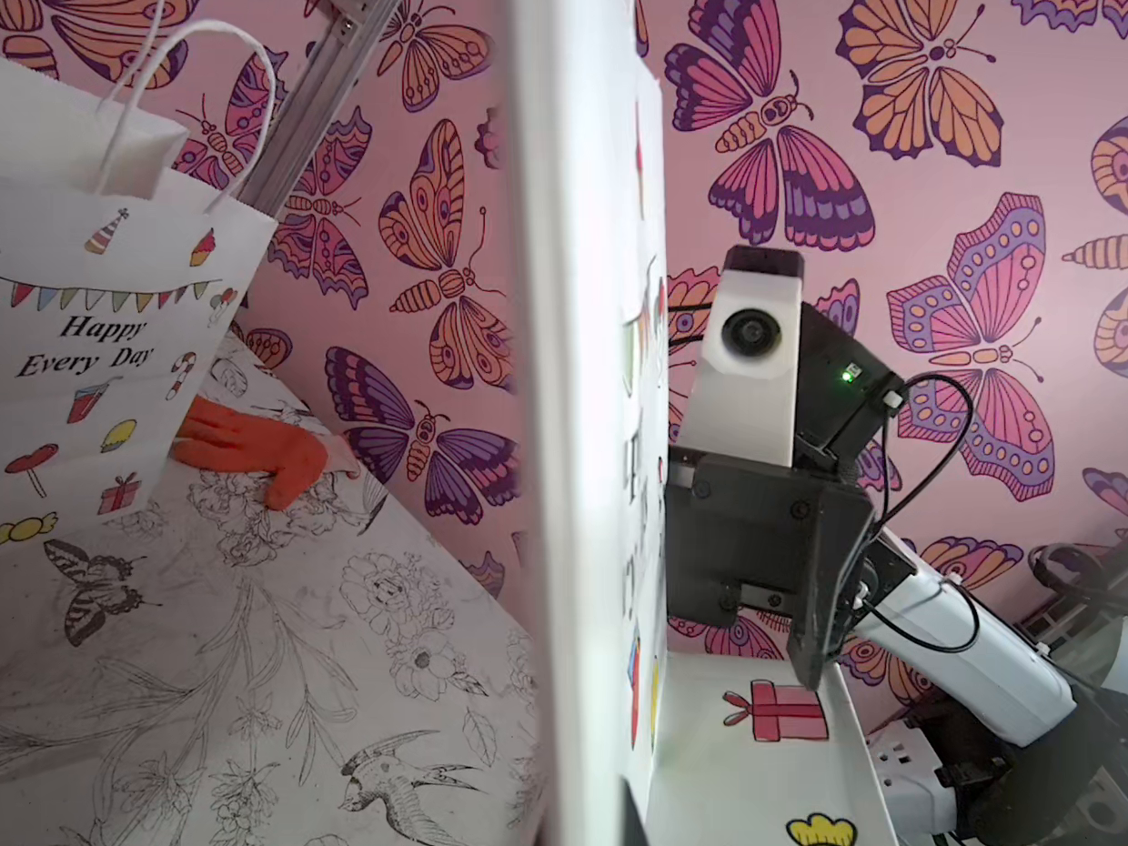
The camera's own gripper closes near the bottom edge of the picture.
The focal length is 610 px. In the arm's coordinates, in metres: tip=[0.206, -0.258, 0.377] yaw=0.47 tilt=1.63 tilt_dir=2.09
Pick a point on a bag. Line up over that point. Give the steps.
Bag: pixel (0, 277)
Spot straight below the gripper: below the image
Offset right in the image ≈ -0.250 m
Offset up in the image ≈ 0.232 m
Image right, in the arm's axes = (cos(yaw), sin(yaw)) = (cos(0.47), sin(0.47)) = (0.892, 0.453)
Image up, in the arm's axes = (-sin(yaw), cos(yaw)) = (-0.453, 0.892)
Move = offset right × image right + offset up × image up = -0.250 × (0.892, 0.453) + 0.232 × (-0.453, 0.892) = (-0.328, 0.094) m
Target = tip + move = (0.206, -0.258) + (-0.328, 0.094) = (-0.122, -0.164) m
Distance to move = √((-0.328)² + 0.094²) = 0.341 m
Already lined up (within 0.02 m)? 0.341 ≥ 0.02, so no
